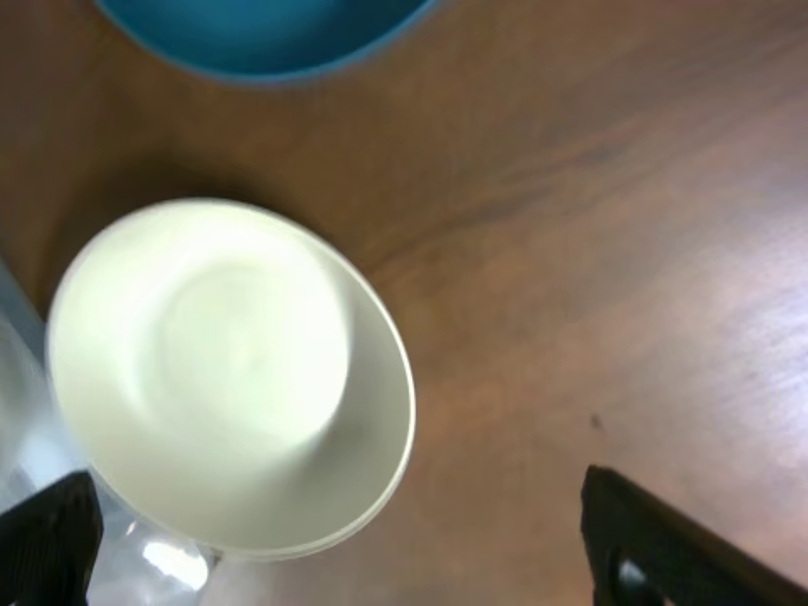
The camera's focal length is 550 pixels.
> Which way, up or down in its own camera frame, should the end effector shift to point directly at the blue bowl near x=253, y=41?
Up
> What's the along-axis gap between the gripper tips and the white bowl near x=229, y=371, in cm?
20.7 centimeters
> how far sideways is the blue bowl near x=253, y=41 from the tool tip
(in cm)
Left: 3.7 centimeters
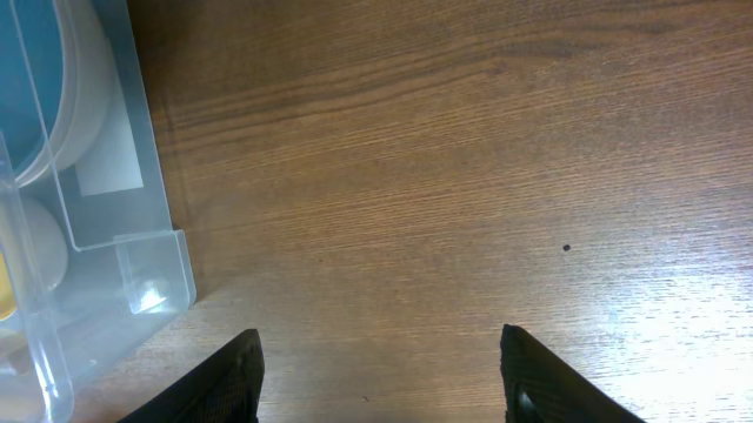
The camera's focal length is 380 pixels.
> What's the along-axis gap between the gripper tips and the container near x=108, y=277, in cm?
20.2 centimeters
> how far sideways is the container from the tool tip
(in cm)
Left: 23.2 centimeters
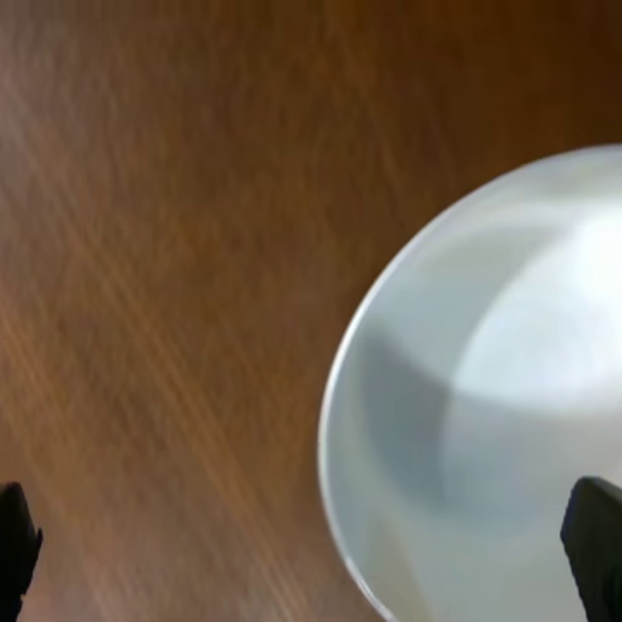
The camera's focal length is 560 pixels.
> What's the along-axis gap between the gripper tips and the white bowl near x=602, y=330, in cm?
7.1 centimeters
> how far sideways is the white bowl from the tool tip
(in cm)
Right: 8.6 centimeters
